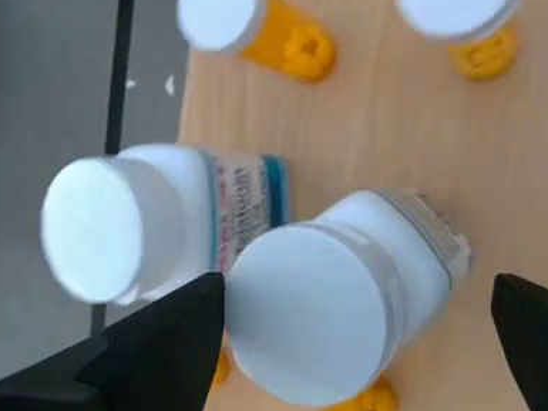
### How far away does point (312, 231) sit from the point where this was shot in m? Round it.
0.09 m

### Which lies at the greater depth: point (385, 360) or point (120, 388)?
Point (385, 360)

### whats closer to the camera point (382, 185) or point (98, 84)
Point (382, 185)

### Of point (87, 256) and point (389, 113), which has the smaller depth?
Point (87, 256)

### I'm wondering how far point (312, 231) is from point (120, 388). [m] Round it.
0.05 m

